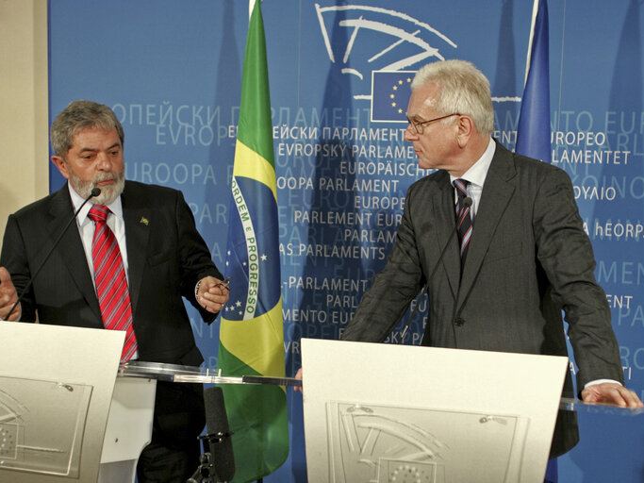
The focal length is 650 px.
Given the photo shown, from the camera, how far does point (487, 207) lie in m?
2.24

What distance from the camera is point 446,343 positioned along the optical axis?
229 centimetres

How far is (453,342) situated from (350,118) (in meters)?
1.84

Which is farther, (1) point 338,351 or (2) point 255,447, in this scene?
(2) point 255,447

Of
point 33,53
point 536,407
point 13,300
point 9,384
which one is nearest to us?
point 536,407

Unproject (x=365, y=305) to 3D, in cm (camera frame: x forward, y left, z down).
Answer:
(241, -16, 24)

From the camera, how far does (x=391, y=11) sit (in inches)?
145

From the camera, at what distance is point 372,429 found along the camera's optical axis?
142 centimetres

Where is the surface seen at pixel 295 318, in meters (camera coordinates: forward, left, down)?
(3.85, 0.16, 0.46)

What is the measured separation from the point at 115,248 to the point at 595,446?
2.79 metres

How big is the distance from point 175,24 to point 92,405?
2.88m

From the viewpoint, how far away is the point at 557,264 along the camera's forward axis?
2069 millimetres

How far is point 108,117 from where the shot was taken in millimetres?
2491

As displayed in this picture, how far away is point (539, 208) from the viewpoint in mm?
2186

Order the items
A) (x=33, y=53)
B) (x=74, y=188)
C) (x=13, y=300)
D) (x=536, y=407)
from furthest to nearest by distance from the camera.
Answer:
(x=33, y=53) > (x=74, y=188) > (x=13, y=300) > (x=536, y=407)

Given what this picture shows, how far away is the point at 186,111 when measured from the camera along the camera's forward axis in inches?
153

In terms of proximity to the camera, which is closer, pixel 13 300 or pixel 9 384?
pixel 9 384

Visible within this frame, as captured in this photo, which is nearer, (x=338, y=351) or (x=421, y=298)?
(x=338, y=351)

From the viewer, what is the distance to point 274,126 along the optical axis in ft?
12.5

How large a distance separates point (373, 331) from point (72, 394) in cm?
113

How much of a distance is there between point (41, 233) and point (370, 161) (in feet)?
6.29

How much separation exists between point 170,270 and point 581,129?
7.73ft

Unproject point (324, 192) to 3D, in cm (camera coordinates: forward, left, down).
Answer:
(379, -2, -28)
